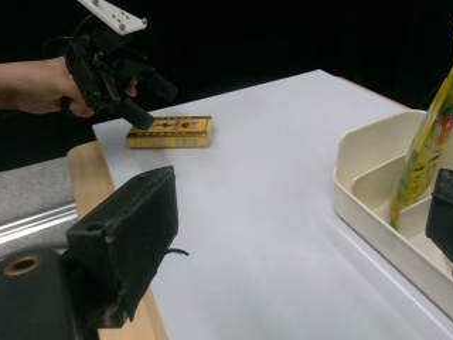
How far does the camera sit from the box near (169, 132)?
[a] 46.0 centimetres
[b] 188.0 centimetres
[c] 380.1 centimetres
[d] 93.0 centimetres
[a]
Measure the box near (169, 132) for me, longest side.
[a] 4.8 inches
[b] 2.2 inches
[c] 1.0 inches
[a]
